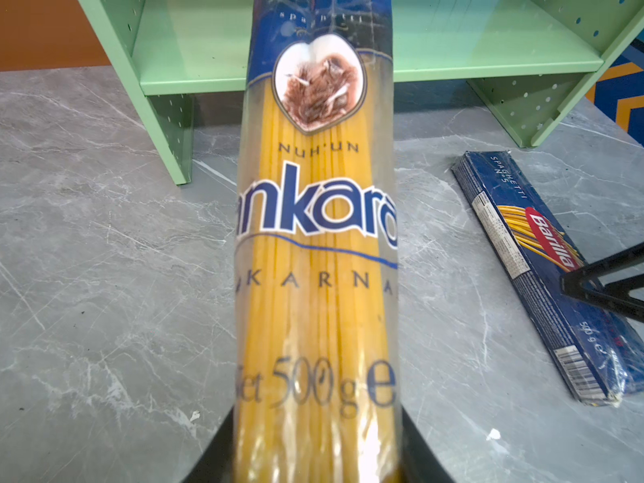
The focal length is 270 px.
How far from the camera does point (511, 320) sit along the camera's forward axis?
0.284 m

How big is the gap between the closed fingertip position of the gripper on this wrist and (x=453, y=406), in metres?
0.206

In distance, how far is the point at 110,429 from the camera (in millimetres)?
210

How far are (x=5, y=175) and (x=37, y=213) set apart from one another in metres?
0.079

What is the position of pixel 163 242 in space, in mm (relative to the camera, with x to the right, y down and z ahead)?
(-172, 0, 291)

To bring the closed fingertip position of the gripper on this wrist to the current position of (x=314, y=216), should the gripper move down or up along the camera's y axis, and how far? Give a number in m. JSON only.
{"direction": "up", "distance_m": 0.056}

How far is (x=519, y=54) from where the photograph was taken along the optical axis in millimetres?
297

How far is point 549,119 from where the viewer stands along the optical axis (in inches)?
14.68

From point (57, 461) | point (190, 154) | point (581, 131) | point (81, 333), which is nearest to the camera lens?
point (57, 461)

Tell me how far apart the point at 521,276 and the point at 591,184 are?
0.777 feet

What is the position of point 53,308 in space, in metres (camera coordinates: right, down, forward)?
(-0.250, 0.058, 0.248)

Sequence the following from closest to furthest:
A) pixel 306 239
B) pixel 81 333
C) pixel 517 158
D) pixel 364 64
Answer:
pixel 306 239 < pixel 364 64 < pixel 81 333 < pixel 517 158

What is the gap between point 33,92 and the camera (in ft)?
1.270

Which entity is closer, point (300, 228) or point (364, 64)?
point (300, 228)

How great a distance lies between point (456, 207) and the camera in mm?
351

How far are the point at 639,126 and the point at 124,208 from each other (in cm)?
84.7

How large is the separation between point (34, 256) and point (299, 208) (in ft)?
1.132

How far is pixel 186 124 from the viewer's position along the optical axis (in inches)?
14.49

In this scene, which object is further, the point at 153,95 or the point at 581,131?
the point at 581,131

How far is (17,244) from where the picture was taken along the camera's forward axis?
274 mm

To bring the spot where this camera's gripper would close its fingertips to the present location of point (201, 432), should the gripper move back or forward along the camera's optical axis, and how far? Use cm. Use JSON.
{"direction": "forward", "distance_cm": 12.1}

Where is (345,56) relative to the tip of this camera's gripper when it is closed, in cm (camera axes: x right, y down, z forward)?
(1.1, -11.3, 0.5)

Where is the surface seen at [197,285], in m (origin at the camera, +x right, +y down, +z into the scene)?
(-0.125, 0.041, 0.271)

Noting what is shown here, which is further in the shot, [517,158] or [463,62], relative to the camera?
[517,158]

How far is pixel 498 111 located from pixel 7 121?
0.731 metres

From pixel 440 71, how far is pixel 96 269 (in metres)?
0.392

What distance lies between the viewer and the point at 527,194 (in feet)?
1.062
